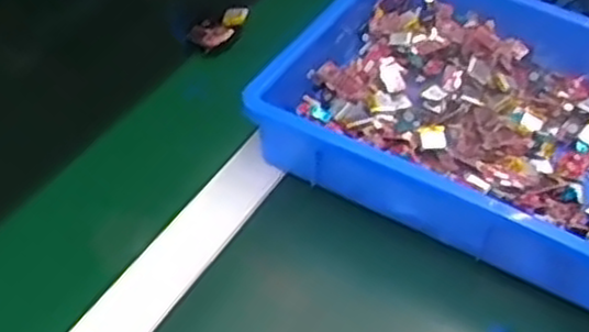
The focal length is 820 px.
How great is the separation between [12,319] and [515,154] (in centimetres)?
35.3

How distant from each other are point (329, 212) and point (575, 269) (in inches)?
6.74

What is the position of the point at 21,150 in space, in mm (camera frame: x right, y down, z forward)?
(-518, -30, 1584)

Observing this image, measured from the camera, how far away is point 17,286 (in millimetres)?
521

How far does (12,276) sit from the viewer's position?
1.725 feet

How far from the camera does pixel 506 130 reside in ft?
1.95

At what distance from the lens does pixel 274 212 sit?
22.34 inches

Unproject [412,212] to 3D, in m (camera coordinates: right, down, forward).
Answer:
(0.079, 0.031, 0.540)

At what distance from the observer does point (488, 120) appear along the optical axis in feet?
1.95

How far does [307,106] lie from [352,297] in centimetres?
15.4

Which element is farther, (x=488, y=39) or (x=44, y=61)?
(x=44, y=61)

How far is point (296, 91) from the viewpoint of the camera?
0.61 meters

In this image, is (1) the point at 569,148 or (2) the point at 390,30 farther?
(2) the point at 390,30

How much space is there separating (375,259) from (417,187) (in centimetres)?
6.4

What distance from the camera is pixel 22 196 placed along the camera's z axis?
1594 mm

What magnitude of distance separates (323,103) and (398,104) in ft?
0.21

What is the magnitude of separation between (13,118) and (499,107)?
1157 mm

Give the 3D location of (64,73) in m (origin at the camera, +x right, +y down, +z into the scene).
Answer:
(-0.443, -0.179, 1.601)

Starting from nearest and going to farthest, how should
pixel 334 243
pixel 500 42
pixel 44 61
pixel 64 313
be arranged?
pixel 64 313 < pixel 334 243 < pixel 500 42 < pixel 44 61

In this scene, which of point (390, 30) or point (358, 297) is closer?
point (358, 297)

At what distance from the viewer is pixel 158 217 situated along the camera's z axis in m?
0.57

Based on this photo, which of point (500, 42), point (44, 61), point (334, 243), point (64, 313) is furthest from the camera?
point (44, 61)

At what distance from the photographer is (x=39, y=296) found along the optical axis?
51.4 cm
